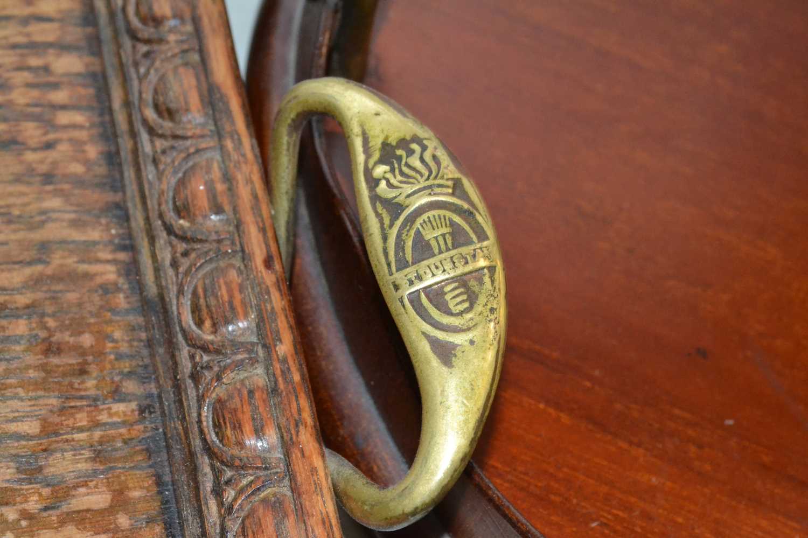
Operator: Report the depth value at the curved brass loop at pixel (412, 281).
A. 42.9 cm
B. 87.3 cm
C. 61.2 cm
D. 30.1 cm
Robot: D
